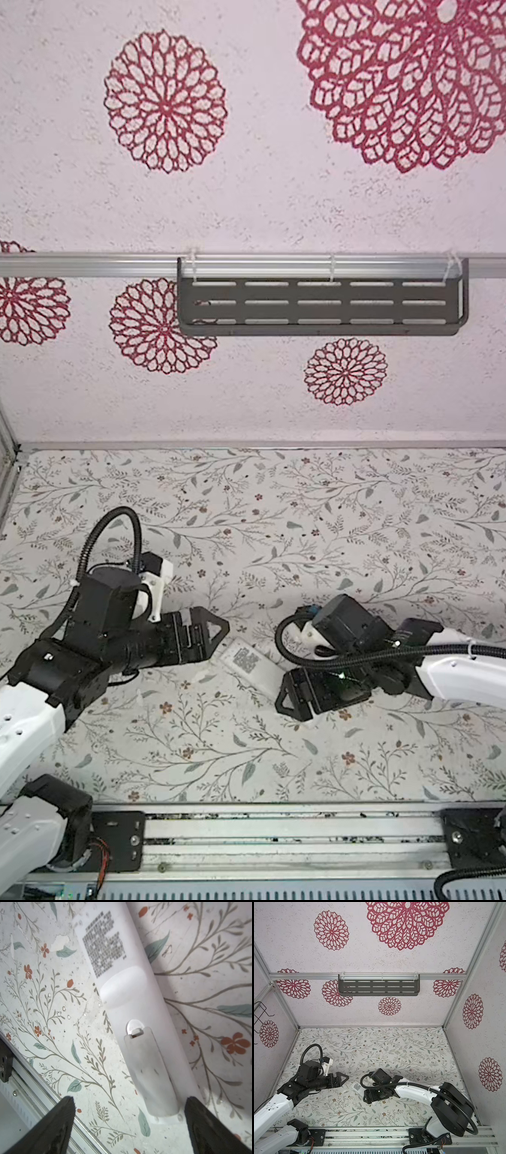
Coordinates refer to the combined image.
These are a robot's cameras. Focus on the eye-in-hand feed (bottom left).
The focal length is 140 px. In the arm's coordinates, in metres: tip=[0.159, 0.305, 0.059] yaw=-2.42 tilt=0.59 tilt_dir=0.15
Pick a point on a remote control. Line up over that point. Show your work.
Remote control: at (133, 996)
Spot straight below the gripper: (141, 1089)
Gap right in the image ~ -0.008 m
Gap up in the image ~ 0.068 m
Image right, in the arm's axes = (cos(yaw), sin(yaw)) = (cos(-2.42), sin(-2.42)) = (-0.751, -0.661)
Image up, in the arm's axes = (-sin(yaw), cos(yaw)) = (0.661, -0.751)
Move = gap right * image right + gap up * image up = -0.008 * (-0.751, -0.661) + 0.068 * (0.661, -0.751) = (0.051, -0.046) m
Goal = tip + move = (0.159, 0.305) + (0.051, -0.046) = (0.210, 0.259) m
Length of the move = sqrt(0.051**2 + (-0.046)**2) = 0.069 m
Lined up before the move (within 0.02 m)? 0.069 >= 0.02, so no
